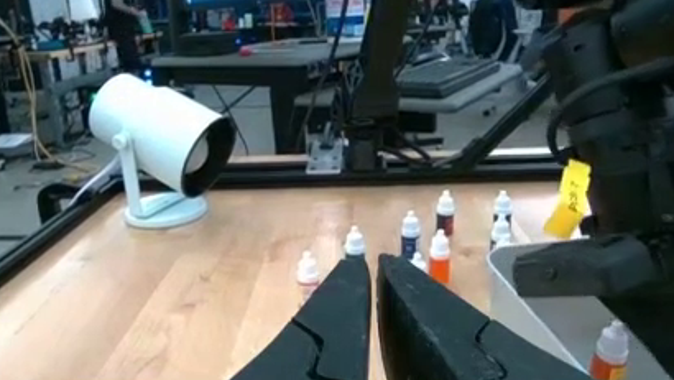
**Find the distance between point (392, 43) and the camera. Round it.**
62 centimetres.

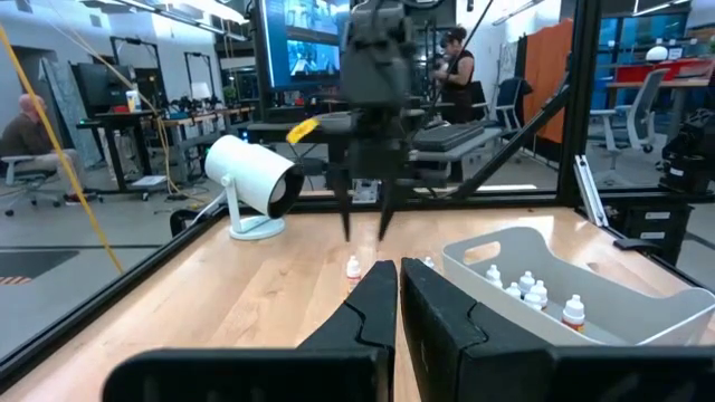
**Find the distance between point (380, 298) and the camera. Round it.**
8 centimetres.

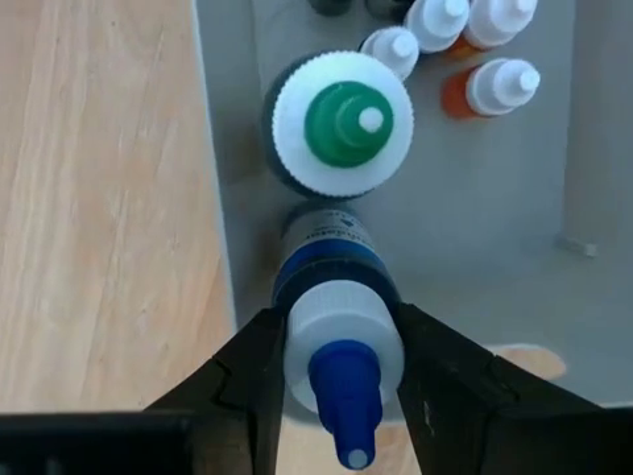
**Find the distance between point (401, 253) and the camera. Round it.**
18 centimetres.

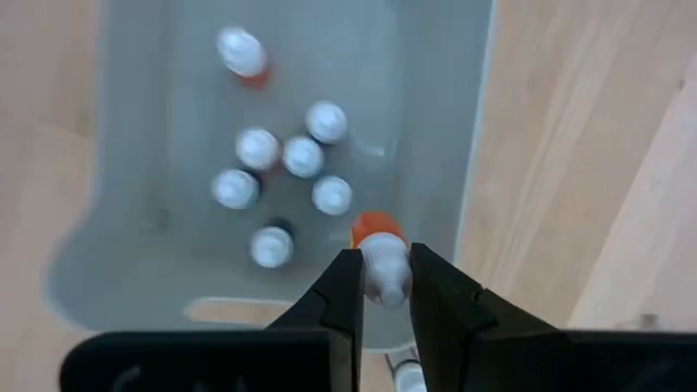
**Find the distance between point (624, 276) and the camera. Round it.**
23 centimetres.

